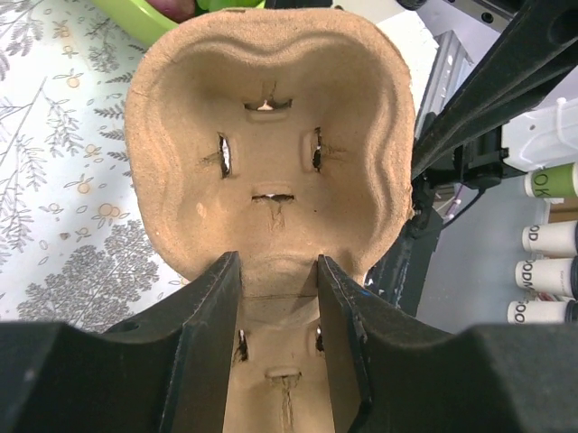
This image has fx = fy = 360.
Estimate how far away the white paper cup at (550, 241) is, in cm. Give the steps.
Physical size ≈ 6.6 cm
Endpoints: (550, 224), (550, 253)
Apparent size = 253 - 224 = 29 px
Distance = focal length · physical size / apparent size = 360 · 6.6 / 29 = 81.9 cm
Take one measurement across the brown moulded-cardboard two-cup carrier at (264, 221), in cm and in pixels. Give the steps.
Physical size ≈ 10.3 cm
Endpoints: (144, 221), (405, 221)
Apparent size = 405 - 144 = 261 px
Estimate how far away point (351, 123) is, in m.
0.149
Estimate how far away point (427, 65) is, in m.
0.616
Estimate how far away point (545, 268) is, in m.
0.735
